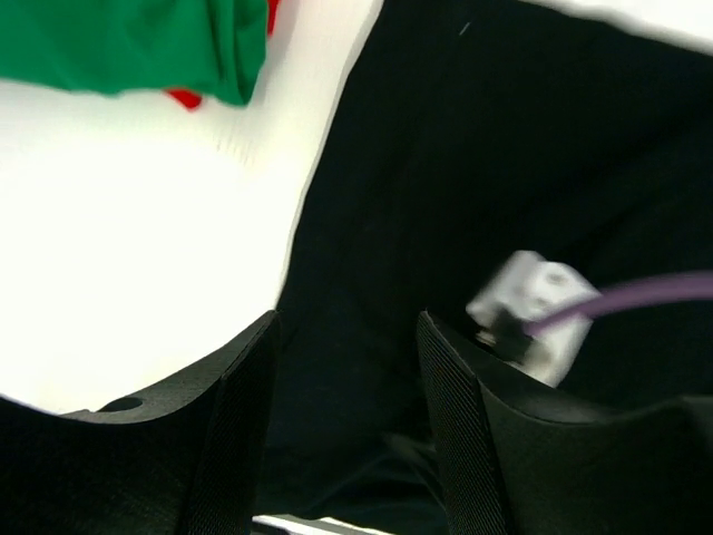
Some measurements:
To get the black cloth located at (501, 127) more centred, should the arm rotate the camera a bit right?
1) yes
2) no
1)
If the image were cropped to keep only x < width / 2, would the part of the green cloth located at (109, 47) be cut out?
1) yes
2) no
2)
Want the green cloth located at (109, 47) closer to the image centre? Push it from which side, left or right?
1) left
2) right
1)
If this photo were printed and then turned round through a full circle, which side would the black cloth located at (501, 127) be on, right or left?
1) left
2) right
2)
